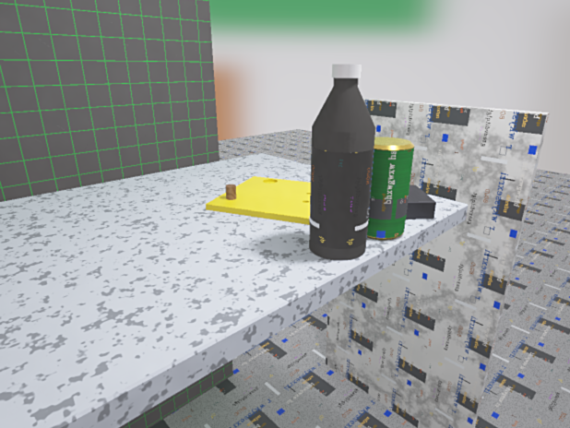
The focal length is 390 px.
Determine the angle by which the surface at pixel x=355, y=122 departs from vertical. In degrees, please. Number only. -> 28
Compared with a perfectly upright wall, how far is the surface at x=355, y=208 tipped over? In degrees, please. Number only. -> 0
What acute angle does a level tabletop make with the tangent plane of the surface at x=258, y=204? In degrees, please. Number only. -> 0
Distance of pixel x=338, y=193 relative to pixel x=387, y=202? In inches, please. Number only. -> 4
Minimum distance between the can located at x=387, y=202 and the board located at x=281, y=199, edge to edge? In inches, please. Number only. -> 2
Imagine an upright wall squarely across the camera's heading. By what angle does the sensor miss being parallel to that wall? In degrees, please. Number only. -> 21
